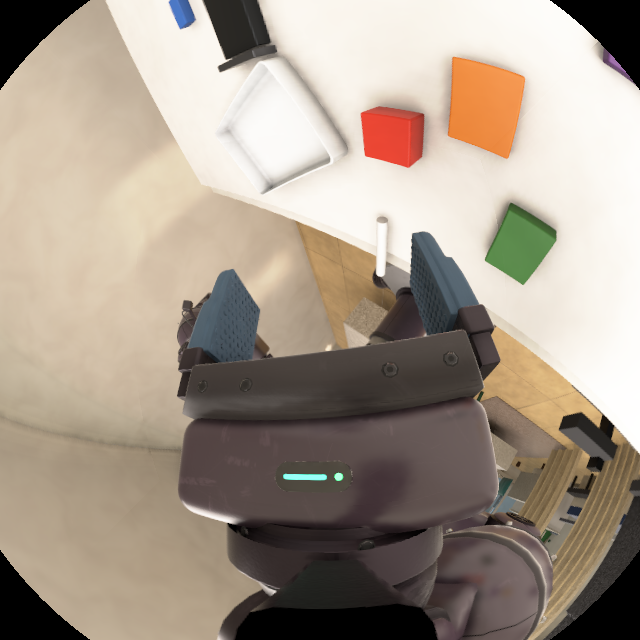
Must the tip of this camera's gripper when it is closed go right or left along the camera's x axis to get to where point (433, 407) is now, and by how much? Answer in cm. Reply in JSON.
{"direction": "right", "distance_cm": 2.6}

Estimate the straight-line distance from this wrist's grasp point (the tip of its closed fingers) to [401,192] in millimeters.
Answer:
196

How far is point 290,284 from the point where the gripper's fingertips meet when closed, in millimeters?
2614

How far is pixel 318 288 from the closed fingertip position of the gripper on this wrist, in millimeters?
3122

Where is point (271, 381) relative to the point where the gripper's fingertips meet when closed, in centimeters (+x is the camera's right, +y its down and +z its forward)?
(-1.8, 4.3, -6.1)

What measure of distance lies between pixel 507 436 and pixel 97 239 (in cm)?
480.7

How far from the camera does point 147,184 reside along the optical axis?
0.977 m

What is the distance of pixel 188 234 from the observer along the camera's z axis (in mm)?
1408

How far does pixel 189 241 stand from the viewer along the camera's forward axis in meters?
1.445

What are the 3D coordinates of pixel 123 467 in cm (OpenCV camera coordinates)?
(-190.6, 143.1, 141.8)

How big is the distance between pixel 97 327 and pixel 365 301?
212.0 cm

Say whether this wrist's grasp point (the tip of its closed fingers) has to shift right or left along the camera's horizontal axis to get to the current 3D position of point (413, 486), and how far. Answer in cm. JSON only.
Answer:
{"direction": "right", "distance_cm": 1.8}

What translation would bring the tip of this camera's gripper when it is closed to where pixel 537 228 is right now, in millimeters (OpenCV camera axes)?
(189, -56, 7)

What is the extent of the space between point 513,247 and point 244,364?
0.823 ft

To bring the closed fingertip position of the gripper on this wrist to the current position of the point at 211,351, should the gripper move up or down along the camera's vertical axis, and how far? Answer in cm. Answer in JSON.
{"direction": "down", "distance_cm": 3.8}

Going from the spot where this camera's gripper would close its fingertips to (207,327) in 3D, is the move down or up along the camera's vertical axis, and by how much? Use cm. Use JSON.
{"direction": "down", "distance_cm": 2.8}

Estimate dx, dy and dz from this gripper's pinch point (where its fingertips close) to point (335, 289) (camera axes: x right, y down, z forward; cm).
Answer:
(18.5, -34.5, 273.1)

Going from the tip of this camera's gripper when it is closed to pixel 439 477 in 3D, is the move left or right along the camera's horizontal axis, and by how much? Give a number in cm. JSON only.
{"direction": "right", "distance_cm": 2.4}

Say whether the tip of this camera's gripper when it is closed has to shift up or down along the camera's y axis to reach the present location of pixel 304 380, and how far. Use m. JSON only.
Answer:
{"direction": "down", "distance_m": 0.042}

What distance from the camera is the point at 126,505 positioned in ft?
3.500
